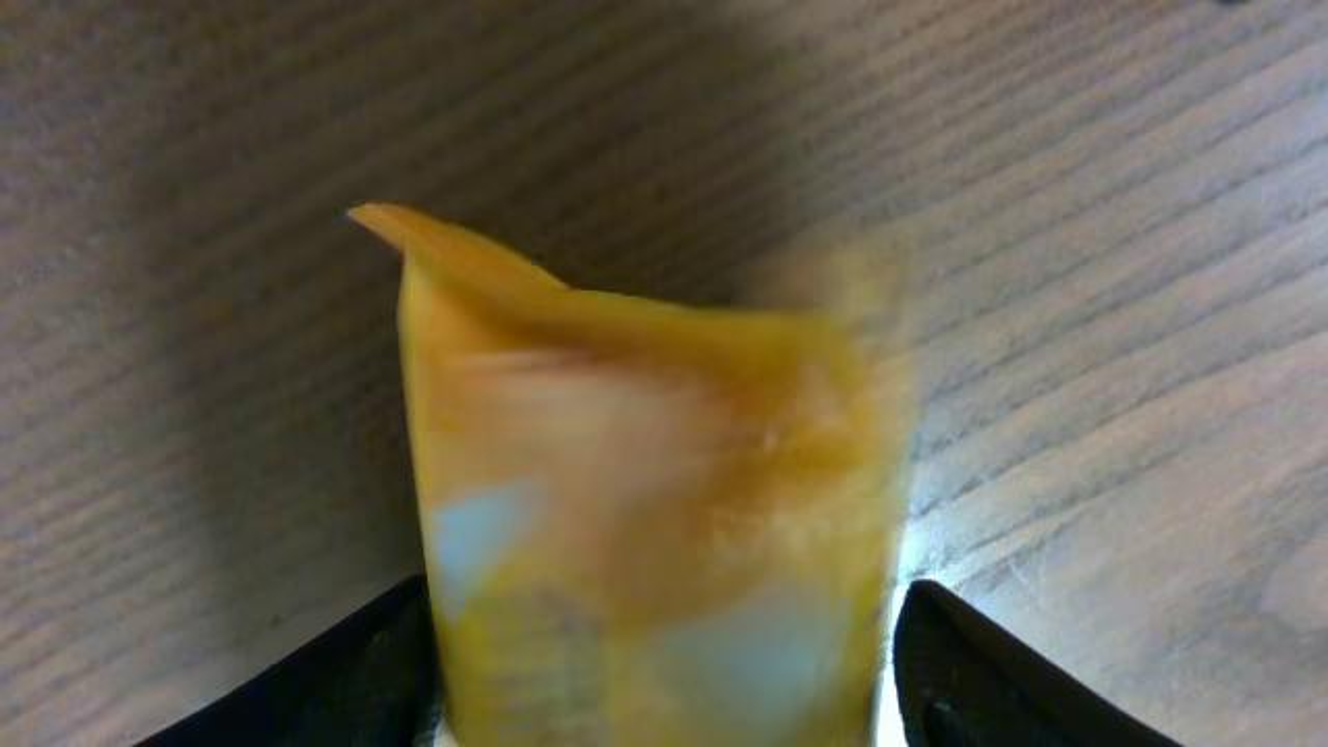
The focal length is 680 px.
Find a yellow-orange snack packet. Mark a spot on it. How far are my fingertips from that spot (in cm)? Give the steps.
Where the fingertips would meet: at (661, 612), depth: about 9.5 cm
Yellow-orange snack packet: at (656, 449), depth: about 8.3 cm
Forward = object depth - fingertip depth = 8.3 - 9.5 = -1.2 cm
Right of the fingertips: about 0.0 cm
Down from the fingertips: about -2.4 cm
Straight-line distance = sqrt(forward^2 + right^2 + down^2) = sqrt((-1.2)^2 + 0.0^2 + (-2.4)^2) = 2.7 cm
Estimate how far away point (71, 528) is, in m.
0.088
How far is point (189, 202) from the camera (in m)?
0.080
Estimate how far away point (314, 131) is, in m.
0.080
